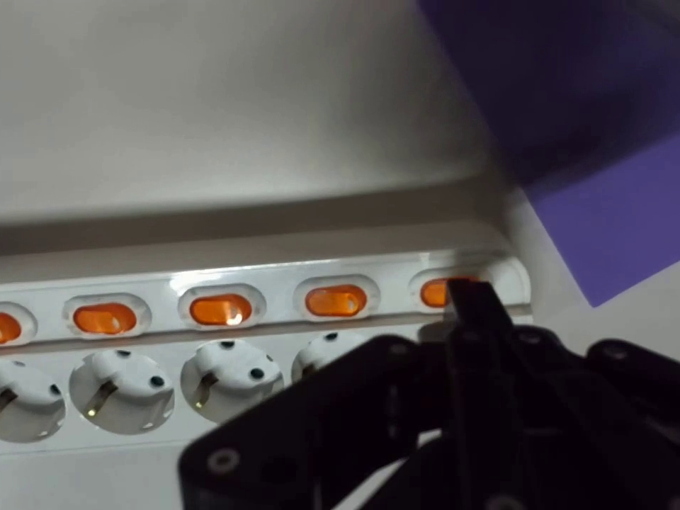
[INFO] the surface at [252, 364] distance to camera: 0.214m.
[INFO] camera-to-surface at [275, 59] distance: 0.190m.
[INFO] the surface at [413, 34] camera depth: 0.186m.
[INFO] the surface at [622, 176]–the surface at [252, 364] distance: 0.169m.
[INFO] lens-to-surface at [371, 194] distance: 0.209m.
